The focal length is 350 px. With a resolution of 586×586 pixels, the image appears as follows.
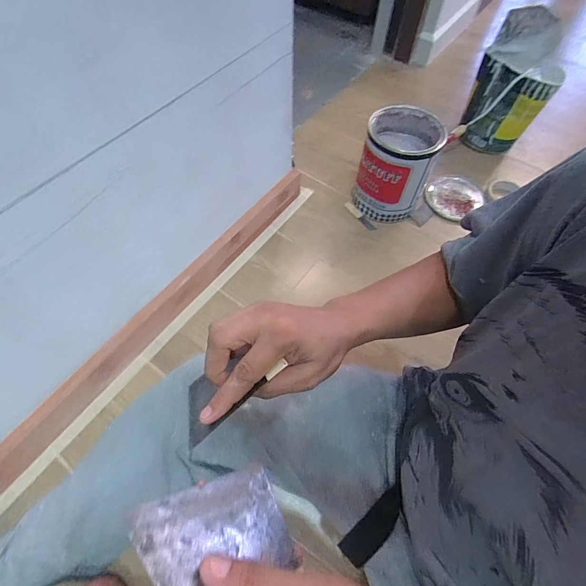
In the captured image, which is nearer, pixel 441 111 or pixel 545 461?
pixel 545 461

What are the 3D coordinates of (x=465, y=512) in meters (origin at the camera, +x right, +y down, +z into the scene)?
(0.152, 0.194, 0.307)

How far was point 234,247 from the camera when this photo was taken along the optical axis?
2.510ft

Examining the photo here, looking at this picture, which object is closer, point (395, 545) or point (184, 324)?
point (395, 545)

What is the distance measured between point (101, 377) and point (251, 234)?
41.4 centimetres

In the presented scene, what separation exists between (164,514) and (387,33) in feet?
5.715

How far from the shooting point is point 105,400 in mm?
641

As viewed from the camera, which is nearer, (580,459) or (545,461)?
(580,459)

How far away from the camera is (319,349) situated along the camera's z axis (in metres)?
0.304

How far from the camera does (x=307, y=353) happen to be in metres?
0.296

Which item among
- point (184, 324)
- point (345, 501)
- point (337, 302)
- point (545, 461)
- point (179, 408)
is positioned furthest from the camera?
point (184, 324)

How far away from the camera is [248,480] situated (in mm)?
276

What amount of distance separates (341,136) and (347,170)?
148mm

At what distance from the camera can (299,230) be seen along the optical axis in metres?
0.864

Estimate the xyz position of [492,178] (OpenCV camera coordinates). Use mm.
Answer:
(581, -335, 1017)

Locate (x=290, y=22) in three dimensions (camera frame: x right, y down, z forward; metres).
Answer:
(-0.004, -0.456, 0.588)

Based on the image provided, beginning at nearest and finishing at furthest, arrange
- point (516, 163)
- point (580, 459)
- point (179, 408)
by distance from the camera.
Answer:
point (580, 459), point (179, 408), point (516, 163)

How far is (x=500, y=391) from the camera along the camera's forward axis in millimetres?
300

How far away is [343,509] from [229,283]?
49.5cm

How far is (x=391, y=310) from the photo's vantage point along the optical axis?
14.38 inches

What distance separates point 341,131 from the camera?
102.3cm

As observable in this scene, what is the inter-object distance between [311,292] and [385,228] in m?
0.262

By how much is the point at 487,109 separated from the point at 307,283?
685 millimetres
